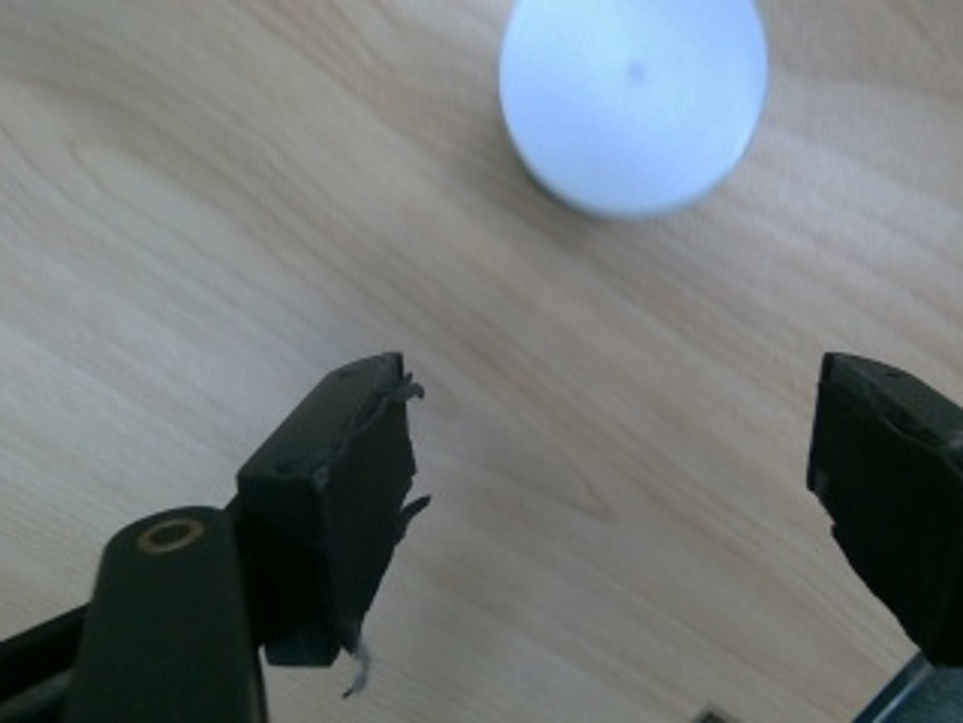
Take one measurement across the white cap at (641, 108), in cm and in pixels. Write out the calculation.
True size ≈ 3.8 cm
Edge pixels: (504, 108), (759, 108)
Size in pixels = 759 − 504 = 255 px
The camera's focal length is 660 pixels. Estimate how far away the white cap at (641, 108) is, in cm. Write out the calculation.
Distance = focal length × true size / size in pixels = 660 × 3.8 / 255 = 9.8 cm
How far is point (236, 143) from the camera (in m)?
0.14
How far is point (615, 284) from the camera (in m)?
0.16
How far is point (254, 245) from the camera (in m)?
0.15
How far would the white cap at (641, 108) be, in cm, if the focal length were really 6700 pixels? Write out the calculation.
Distance = focal length × true size / size in pixels = 6700 × 3.8 / 255 = 99.8 cm
